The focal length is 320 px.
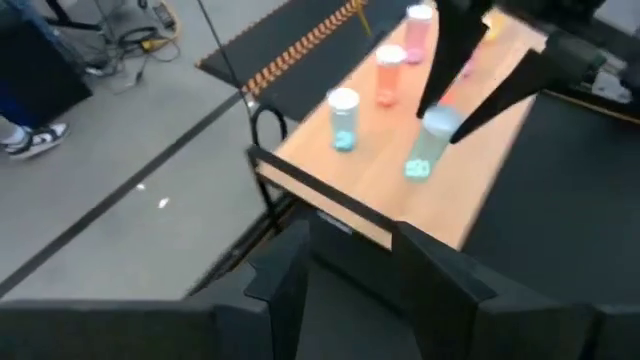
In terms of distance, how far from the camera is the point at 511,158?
1.612ft

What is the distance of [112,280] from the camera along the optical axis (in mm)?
1336

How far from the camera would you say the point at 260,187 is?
0.343 meters

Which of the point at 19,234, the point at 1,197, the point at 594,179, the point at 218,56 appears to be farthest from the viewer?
the point at 218,56

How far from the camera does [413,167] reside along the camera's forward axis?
0.866 ft

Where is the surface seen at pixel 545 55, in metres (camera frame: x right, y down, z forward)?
(0.118, -0.067, 0.169)

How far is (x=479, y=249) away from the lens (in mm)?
415

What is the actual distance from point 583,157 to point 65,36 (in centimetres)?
310.8

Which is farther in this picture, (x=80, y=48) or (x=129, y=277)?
(x=80, y=48)

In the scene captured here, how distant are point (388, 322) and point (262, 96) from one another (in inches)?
66.22

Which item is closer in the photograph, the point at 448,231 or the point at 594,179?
the point at 448,231

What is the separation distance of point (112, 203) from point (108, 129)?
54.8 centimetres

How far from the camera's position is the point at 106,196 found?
1583 millimetres

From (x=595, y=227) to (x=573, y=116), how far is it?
8.13 inches

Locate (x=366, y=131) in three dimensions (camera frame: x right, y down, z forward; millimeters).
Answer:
(46, -54, 343)

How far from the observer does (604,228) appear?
0.417 meters

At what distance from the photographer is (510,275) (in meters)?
0.393
